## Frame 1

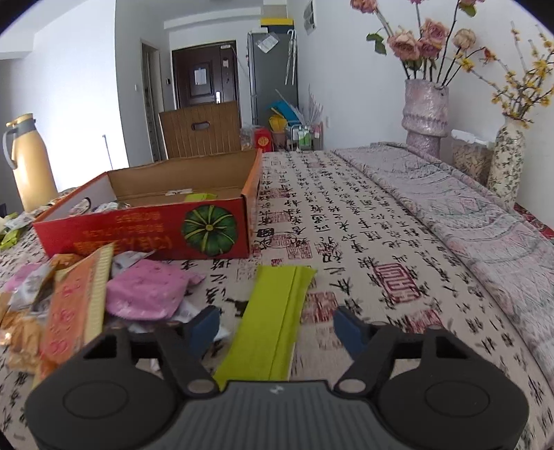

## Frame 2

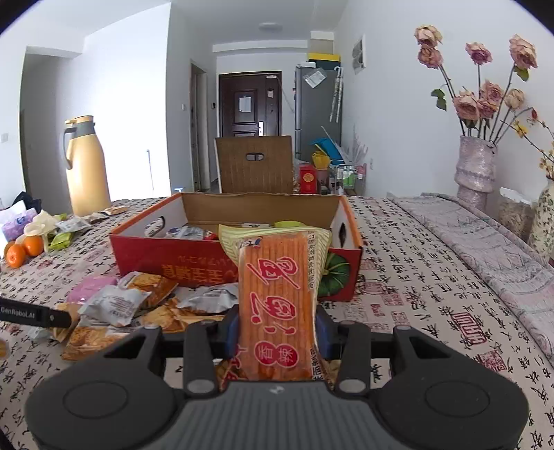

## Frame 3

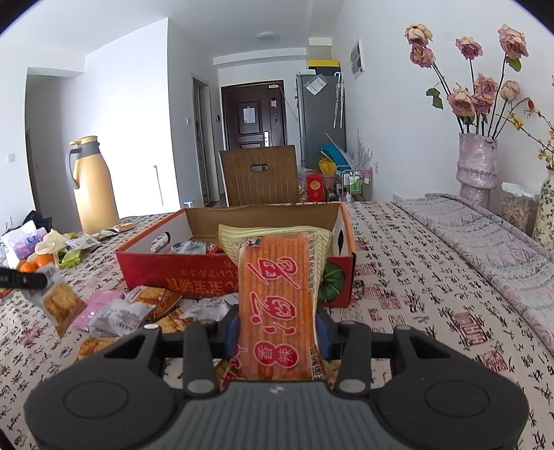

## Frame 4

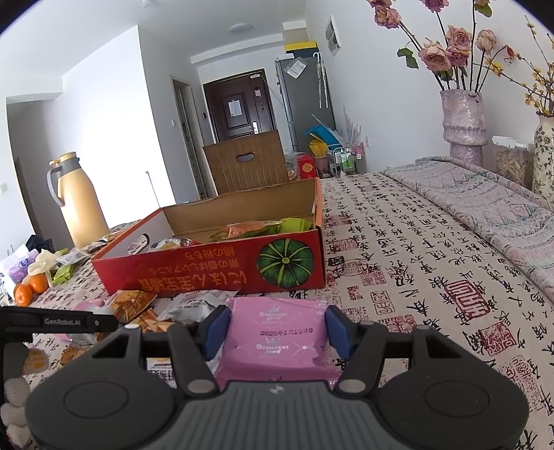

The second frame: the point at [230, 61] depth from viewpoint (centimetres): 367
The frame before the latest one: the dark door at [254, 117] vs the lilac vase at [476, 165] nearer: lilac vase
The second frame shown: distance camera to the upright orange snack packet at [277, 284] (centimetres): 12
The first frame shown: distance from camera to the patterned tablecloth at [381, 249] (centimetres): 27
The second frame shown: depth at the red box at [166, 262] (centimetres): 30
